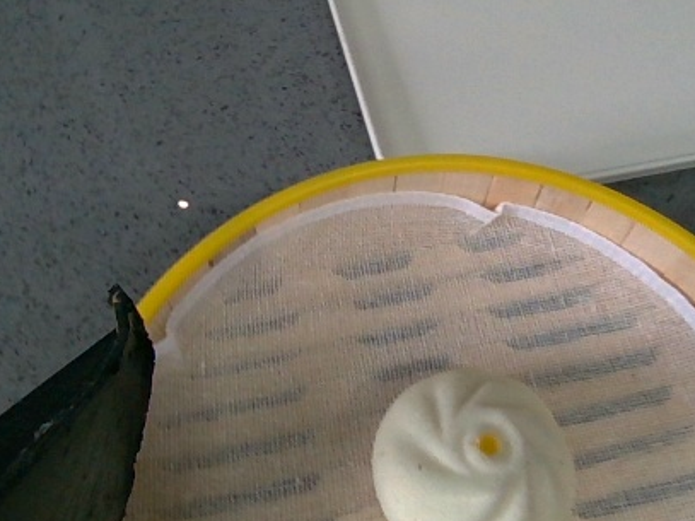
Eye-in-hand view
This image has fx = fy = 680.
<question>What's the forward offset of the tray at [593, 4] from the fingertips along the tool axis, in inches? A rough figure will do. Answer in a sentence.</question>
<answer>Along where the gripper points, the separation between its tips and the tray at [593, 4] is 13 inches.</answer>
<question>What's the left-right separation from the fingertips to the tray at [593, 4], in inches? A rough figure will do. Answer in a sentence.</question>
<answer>In the left-right direction, the tray at [593, 4] is displaced from the claw by 5 inches right.</answer>
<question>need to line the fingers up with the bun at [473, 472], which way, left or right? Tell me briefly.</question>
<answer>The bun at [473, 472] is positioned to the gripper's right.</answer>
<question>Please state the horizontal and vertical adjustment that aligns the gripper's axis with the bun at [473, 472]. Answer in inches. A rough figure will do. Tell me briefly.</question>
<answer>Shift 1 inch right and 3 inches down.</answer>
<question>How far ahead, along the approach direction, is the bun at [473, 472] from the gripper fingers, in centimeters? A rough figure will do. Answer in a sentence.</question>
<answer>The forward offset of the bun at [473, 472] from the gripper's fingertips along the gripper's axis is 4 centimeters.</answer>
